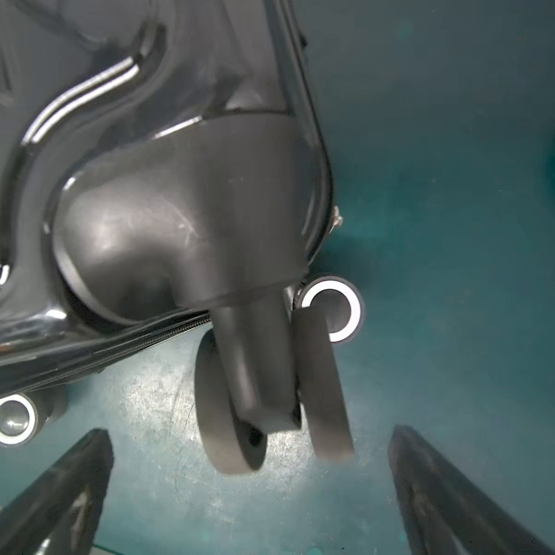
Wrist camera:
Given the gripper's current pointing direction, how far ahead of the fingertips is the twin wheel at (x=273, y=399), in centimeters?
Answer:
0.8 cm.
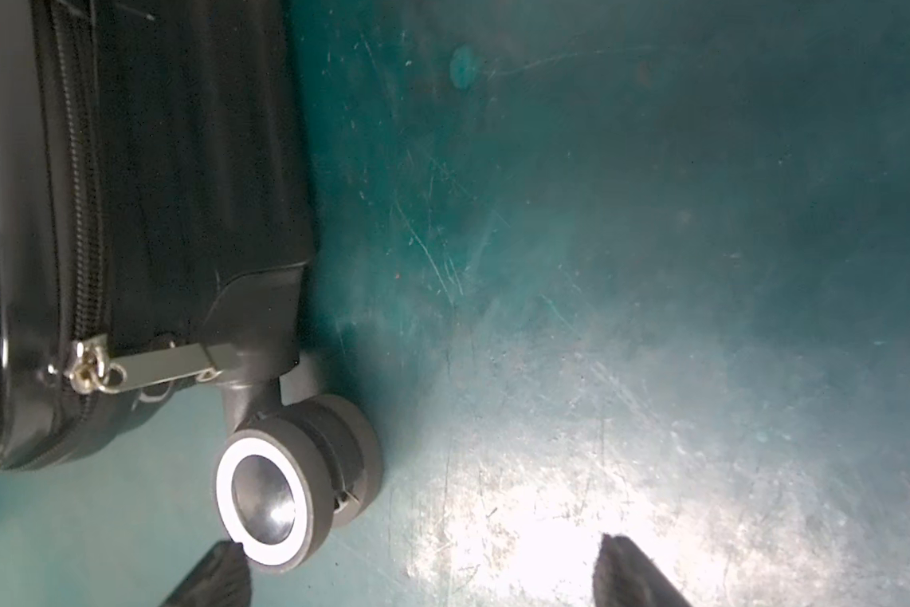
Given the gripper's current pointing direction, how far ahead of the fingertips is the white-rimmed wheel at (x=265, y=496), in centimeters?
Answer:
9.2 cm.
